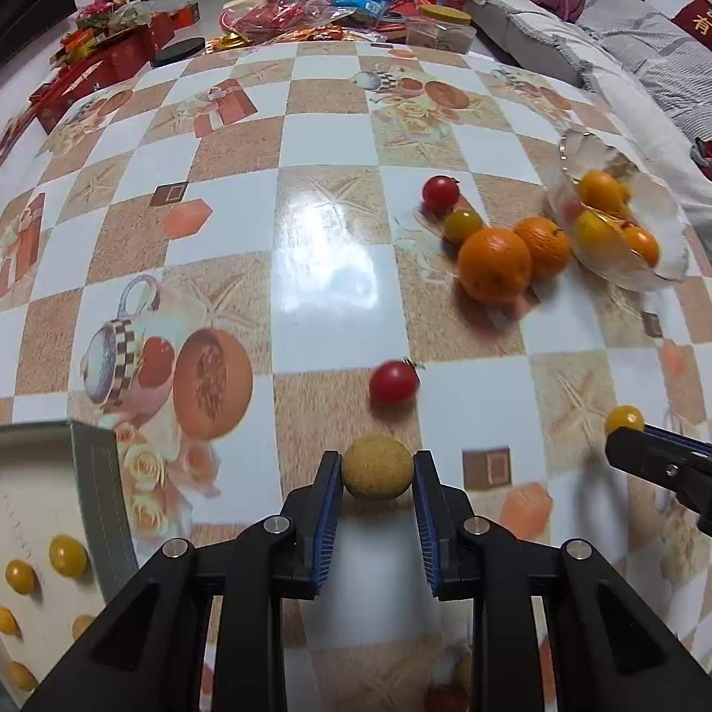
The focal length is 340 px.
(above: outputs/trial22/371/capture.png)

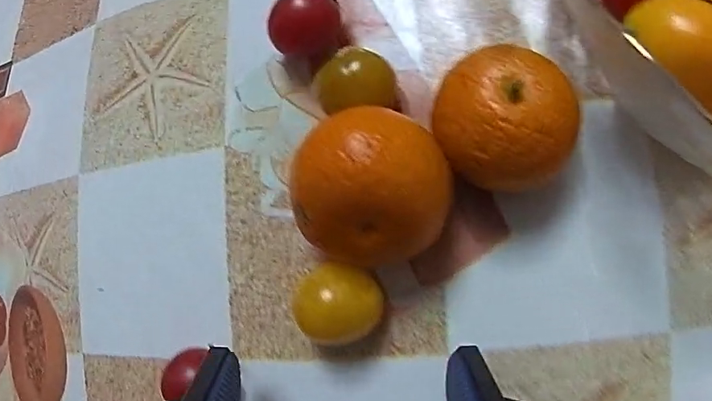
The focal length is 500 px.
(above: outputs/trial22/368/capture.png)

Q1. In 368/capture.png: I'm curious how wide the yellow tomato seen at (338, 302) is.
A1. Roughly 23 millimetres.

